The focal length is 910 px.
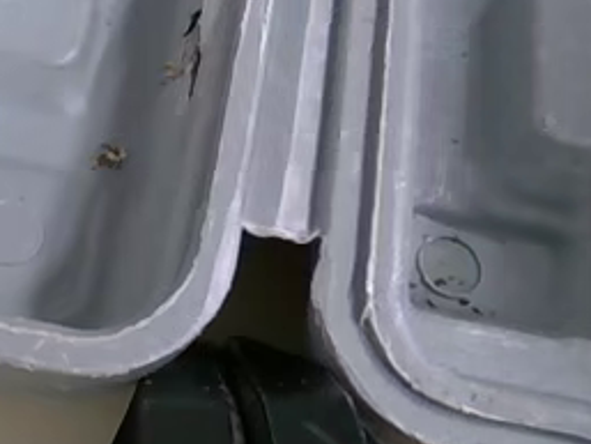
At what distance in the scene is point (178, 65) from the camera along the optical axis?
108 millimetres

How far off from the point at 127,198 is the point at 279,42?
0.086 feet

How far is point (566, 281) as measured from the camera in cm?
11.6

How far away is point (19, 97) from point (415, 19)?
1.85 inches

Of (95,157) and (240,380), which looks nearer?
(240,380)

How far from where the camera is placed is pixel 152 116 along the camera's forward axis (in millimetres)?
106

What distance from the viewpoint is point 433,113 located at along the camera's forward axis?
0.12 m

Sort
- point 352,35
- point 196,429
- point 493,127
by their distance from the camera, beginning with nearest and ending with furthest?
point 196,429, point 352,35, point 493,127

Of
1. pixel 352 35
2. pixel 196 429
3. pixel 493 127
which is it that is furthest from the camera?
pixel 493 127

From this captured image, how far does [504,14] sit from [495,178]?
0.02 metres

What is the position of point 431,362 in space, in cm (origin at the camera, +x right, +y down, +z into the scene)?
(1.2, 1.2, 8.1)

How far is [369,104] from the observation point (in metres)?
0.09

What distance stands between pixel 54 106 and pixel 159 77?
0.01m

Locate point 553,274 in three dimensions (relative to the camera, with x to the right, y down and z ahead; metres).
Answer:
(0.030, 0.007, 0.116)

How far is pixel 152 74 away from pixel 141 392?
0.05 m

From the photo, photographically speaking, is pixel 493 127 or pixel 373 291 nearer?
pixel 373 291

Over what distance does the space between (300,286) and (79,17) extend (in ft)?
0.17

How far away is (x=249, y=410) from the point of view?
0.235 ft

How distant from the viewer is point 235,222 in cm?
8.2

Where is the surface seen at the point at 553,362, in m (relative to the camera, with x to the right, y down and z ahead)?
(0.023, 0.013, 0.086)

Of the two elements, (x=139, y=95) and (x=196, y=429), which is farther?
(x=139, y=95)

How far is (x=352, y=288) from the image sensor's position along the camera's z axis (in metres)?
0.08

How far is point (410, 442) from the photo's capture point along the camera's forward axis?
0.263ft
